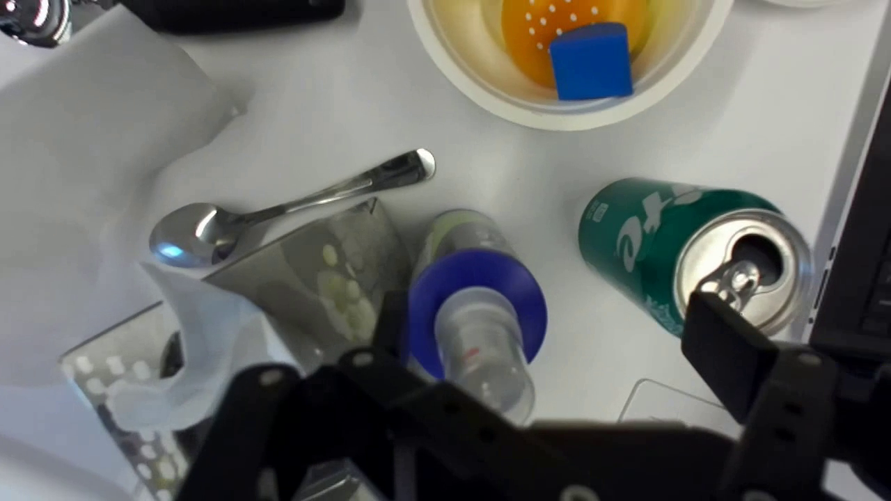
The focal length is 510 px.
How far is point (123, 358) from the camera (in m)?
0.186
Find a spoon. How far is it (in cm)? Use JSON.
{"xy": [196, 234], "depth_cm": 30.6}
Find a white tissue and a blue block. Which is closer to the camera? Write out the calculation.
White tissue: pixel (230, 342), depth ≈ 16.2 cm
Blue block: pixel (589, 53), depth ≈ 23.8 cm
Depths: 16.2 < 23.8
Closer: white tissue
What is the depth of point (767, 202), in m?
0.200
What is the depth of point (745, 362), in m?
0.127
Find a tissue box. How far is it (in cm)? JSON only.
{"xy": [317, 277], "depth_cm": 18.2}
